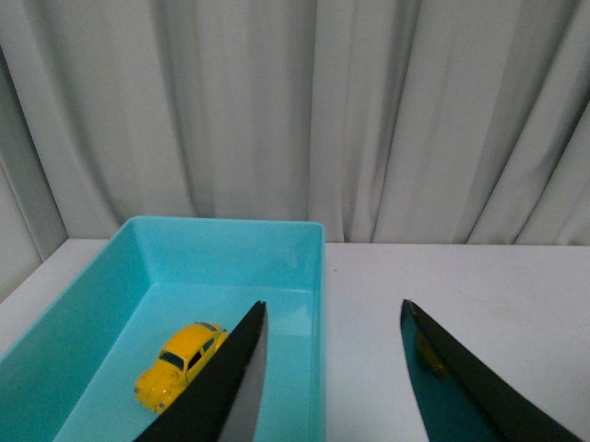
Depth-wise, the turquoise bin at (x=304, y=277) or the yellow beetle toy at (x=180, y=366): which comes first?
Answer:
The yellow beetle toy.
If I'm looking through this camera, how far away is pixel (x=300, y=63)? (Unit: inches) No need to be exact.
Answer:
Around 17 in.
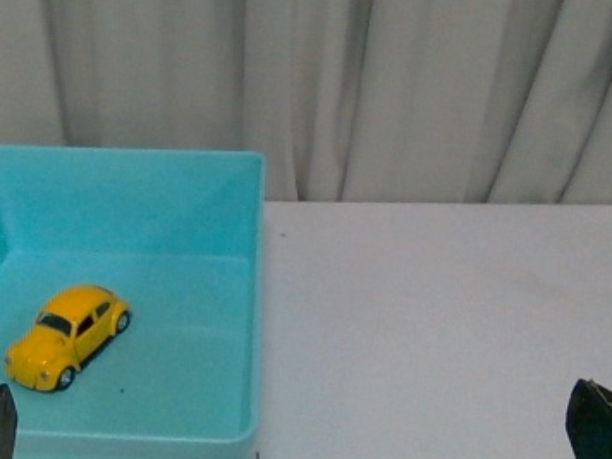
Depth-wise, the yellow beetle toy at (x=66, y=334) or pixel (x=373, y=169): which comes first?
Answer:
The yellow beetle toy at (x=66, y=334).
If I'm looking through this camera, how far away is pixel (x=470, y=31)? (Unit: inches) No need to be exact.
Answer:
Around 24 in.
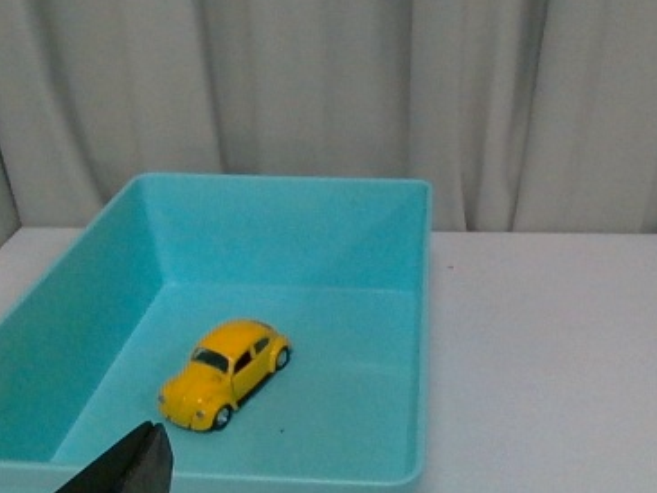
If I'm looking through this camera, how far away is pixel (x=630, y=143)? (Unit: inches) No need to be exact.
Answer:
Around 24 in.
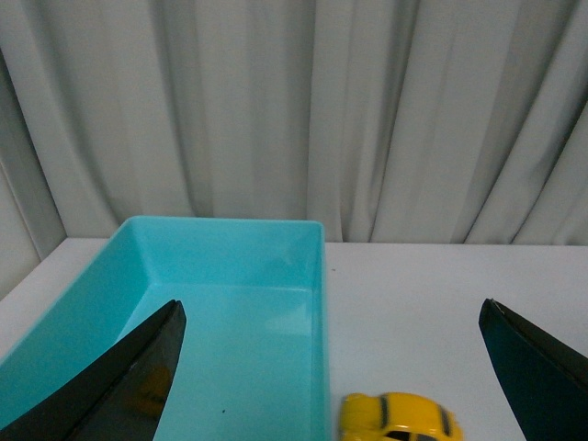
If I'm looking through this camera, how far away is the white worktop at (x=432, y=303)? (Unit: inches) No need to be exact.
Answer:
Around 19 in.
